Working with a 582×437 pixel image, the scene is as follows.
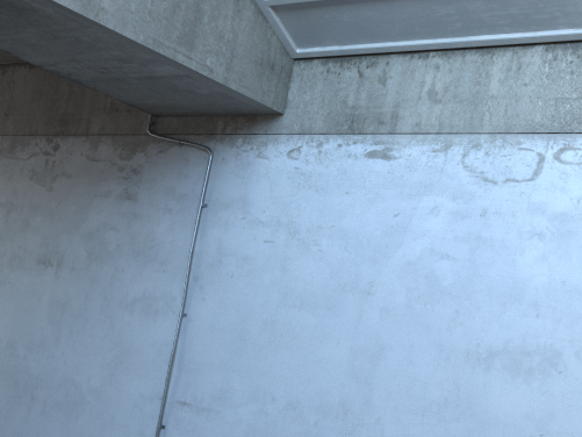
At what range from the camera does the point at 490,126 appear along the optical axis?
541 cm

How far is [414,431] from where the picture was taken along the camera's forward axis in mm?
5276

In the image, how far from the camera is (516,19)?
5297 mm

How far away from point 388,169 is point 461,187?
0.47 metres

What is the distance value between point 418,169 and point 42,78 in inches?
137

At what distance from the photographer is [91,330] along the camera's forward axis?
6852 millimetres

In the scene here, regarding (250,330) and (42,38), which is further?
(250,330)

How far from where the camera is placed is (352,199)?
582 cm

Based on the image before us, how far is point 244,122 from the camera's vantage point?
6439 millimetres

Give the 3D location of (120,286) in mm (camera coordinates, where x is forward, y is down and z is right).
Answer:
(6778, 452, -1135)

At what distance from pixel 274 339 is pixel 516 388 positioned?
1493 mm

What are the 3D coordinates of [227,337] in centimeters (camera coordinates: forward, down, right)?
(614, 71, -38)

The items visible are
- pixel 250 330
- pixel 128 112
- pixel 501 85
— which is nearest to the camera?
pixel 501 85

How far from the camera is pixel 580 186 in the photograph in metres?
5.05

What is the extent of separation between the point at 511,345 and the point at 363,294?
91cm

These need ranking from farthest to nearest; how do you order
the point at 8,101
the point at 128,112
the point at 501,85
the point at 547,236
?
the point at 8,101 > the point at 128,112 > the point at 501,85 > the point at 547,236

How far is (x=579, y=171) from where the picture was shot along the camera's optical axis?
5072 mm

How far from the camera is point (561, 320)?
16.3 ft

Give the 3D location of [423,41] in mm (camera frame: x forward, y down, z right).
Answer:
(5698, -965, 718)

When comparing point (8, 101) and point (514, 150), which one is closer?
point (514, 150)

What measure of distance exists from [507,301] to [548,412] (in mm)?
572

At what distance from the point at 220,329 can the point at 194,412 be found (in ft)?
1.71

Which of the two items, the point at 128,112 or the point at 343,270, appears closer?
the point at 343,270
